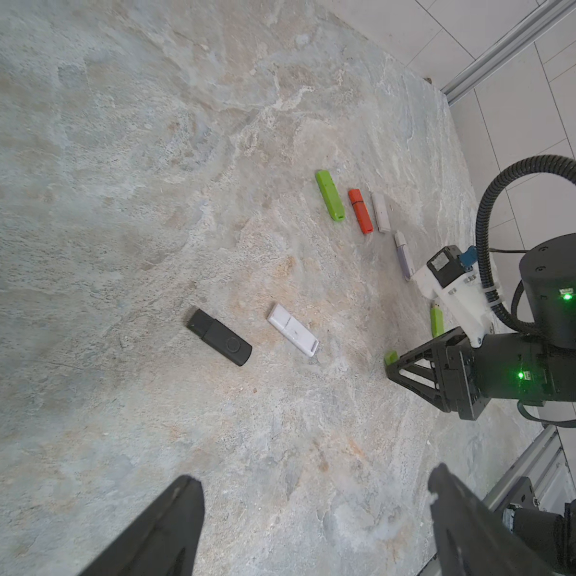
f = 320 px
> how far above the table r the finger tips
About 15.8 cm.
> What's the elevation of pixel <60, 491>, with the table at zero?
About 0.0 cm.
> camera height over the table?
About 23.9 cm.
